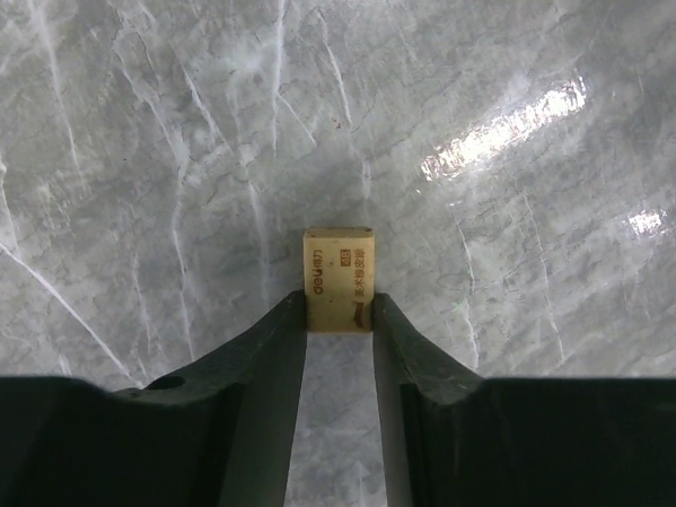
- Distance from camera to the spot at <14, 262>: does it exceed 23 centimetres? Yes or no?
- No
- depth of the spot at <7, 200>
Answer in a sentence.
- That's 14.7 centimetres.
- distance camera the spot at <273, 213>
Tell me briefly.
- Around 14.5 centimetres.
- Depth reading at the spot at <315, 108>? Tell me briefly.
- About 13.4 centimetres.
